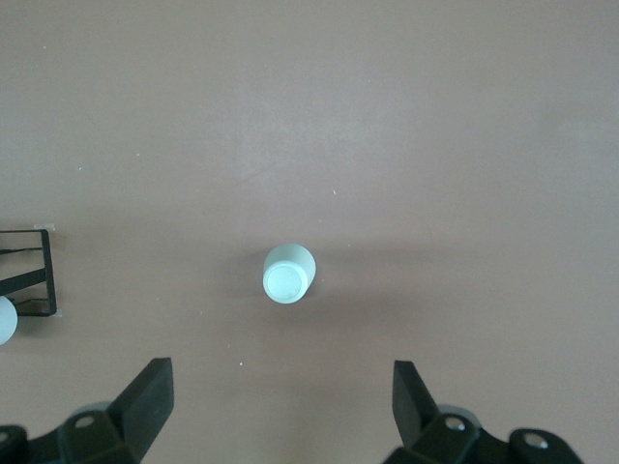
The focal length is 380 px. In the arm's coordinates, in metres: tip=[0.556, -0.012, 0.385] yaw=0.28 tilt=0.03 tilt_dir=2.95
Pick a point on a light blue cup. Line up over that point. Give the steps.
Light blue cup: pixel (288, 263)
Going straight down, the gripper lands at: (308, 247)
Error right in the image ≈ -0.023 m
Error up in the image ≈ -0.009 m
Image right, in the arm's axes = (cos(yaw), sin(yaw)) = (cos(0.28), sin(0.28)) = (0.961, 0.276)
Image up, in the arm's axes = (-sin(yaw), cos(yaw)) = (-0.276, 0.961)
Move = error right · image right + error up · image up = -0.023 · (0.961, 0.276) + (-0.009) · (-0.276, 0.961) = (-0.020, -0.015) m
New position = tip + move = (0.556, -0.012) + (-0.020, -0.015) = (0.536, -0.027) m
Length of the move = √((-0.020)² + (-0.015)²) = 0.025 m
Already lined up (within 0.02 m)? 0.025 ≥ 0.02, so no
